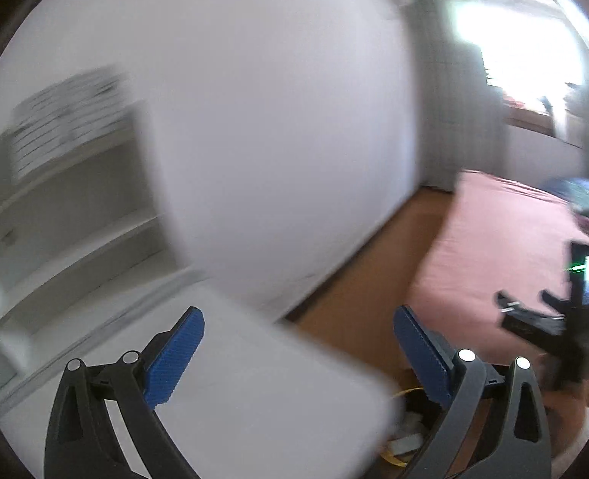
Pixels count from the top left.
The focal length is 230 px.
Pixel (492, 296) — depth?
Roughly 493 millimeters.
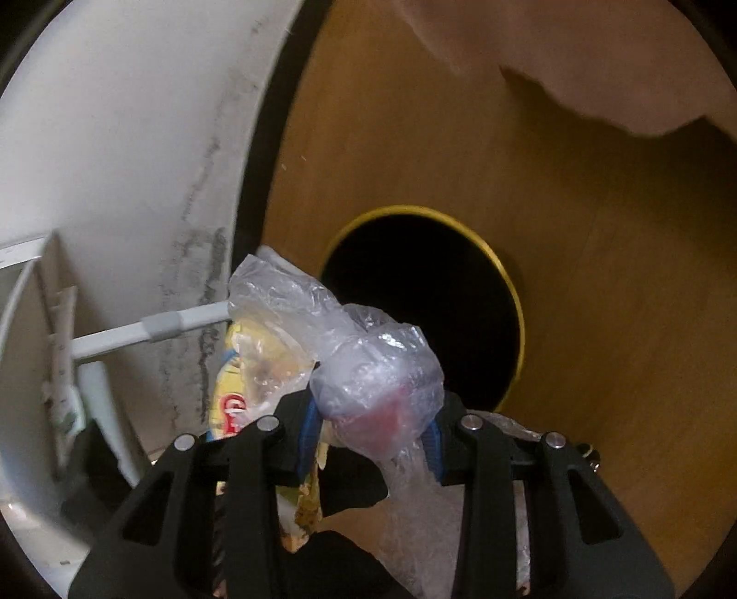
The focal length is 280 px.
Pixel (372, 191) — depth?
Roughly 544 millimeters.
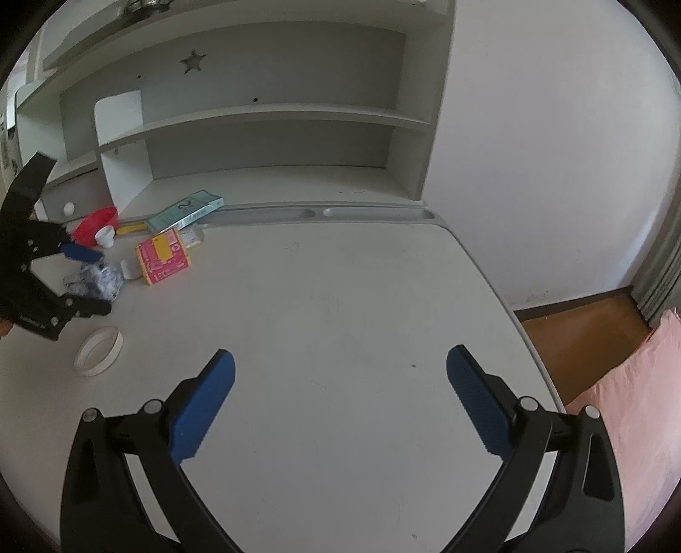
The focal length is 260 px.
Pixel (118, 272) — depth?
Roughly 212 millimeters.
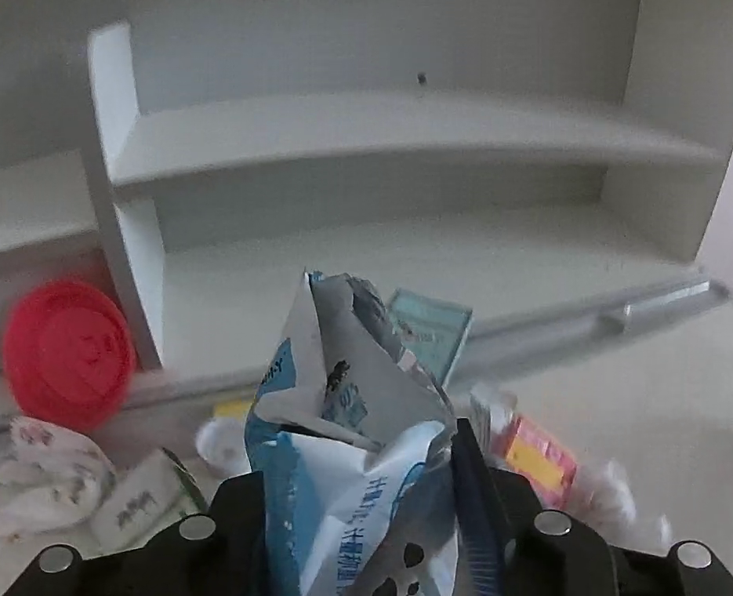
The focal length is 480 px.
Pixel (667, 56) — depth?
Roughly 370 millimeters.
